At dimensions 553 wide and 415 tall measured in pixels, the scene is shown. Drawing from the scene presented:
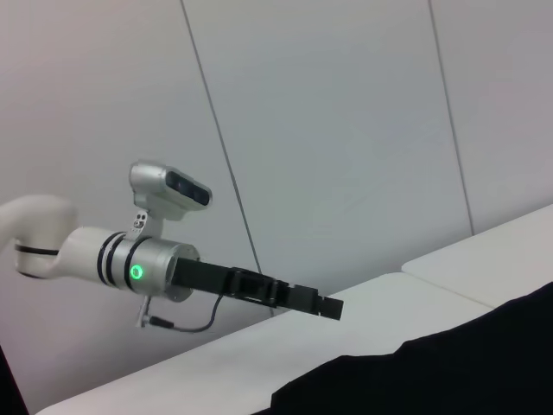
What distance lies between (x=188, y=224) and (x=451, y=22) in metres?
0.561

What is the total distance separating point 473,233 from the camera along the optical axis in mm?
994

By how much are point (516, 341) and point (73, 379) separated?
26.30 inches

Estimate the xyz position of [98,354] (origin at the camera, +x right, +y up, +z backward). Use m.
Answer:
(-0.298, -0.237, -0.858)

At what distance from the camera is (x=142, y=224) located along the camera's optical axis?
0.572m

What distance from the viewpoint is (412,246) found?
0.970 meters

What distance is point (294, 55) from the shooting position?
84.9 centimetres

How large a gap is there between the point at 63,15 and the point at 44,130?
16.8cm

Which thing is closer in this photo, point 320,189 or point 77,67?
point 77,67

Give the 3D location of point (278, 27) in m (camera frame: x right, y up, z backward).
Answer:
(-0.004, 0.288, -0.834)

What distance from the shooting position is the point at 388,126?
0.912 meters

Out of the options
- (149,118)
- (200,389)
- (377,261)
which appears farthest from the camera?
(377,261)

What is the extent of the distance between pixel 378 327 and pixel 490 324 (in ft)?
0.472

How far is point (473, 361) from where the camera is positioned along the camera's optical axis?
0.555 meters

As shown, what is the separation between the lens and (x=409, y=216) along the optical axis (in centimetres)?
95.6

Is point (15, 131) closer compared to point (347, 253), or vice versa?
point (15, 131)

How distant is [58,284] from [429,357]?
22.26 inches

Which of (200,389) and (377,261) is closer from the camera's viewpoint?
(200,389)

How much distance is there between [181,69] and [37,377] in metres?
0.538

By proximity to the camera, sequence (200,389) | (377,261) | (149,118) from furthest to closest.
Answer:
(377,261)
(149,118)
(200,389)

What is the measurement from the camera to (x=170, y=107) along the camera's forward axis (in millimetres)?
820

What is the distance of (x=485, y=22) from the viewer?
0.913 meters

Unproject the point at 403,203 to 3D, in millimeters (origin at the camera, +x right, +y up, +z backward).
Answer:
(222, 10, -948)
